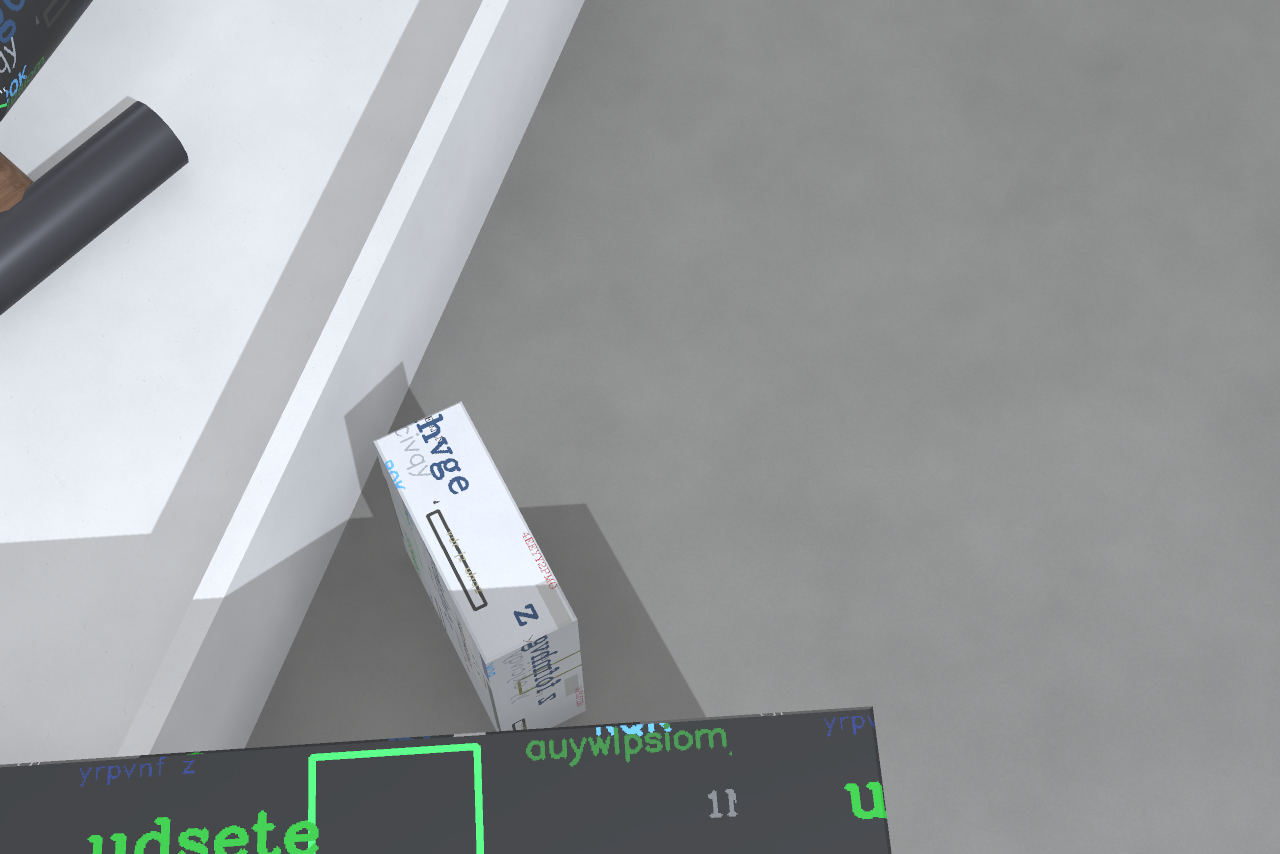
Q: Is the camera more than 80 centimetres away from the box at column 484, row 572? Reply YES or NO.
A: NO
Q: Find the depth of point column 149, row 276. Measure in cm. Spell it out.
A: Sixty-three centimetres
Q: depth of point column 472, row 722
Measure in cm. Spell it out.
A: Fifty-six centimetres
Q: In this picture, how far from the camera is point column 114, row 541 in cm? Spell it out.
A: Fifty-eight centimetres
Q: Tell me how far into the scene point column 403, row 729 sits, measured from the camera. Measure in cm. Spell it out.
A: Fifty-six centimetres
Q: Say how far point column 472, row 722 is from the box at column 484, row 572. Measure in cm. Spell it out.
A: Eight centimetres
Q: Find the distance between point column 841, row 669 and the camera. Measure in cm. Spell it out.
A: Fifty-seven centimetres
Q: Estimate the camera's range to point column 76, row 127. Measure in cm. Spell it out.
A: Sixty-five centimetres
